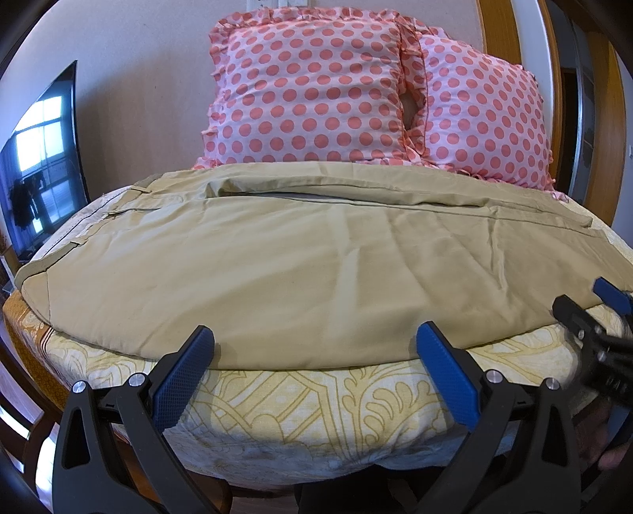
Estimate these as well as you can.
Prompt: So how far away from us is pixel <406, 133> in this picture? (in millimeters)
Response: 464

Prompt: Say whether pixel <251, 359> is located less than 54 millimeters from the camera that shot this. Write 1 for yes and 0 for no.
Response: 0

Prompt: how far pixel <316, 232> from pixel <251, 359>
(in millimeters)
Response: 128

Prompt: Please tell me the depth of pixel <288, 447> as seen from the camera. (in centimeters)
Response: 7.5

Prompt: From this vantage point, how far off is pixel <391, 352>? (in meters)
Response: 0.105

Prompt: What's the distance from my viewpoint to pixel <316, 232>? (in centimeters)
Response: 20.8

